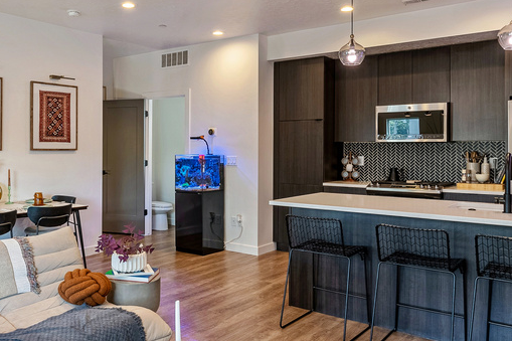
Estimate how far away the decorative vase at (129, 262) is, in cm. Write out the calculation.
Opposite edges: (110, 263), (147, 262)
Actual size ≈ 23.2 cm
Size in pixels = √((147 − 110)² + (263 − 262)²) = 37 px
Focal length ≈ 480 px
Depth = focal length × actual size / size in pixels = 480 × 23.2 / 37 = 301.0 cm
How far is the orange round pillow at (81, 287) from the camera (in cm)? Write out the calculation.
Opposite edges: (58, 287), (111, 287)
Actual size ≈ 31.1 cm
Size in pixels = 111 − 58 = 53 px
Depth = focal length × actual size / size in pixels = 480 × 31.1 / 53 = 281.7 cm
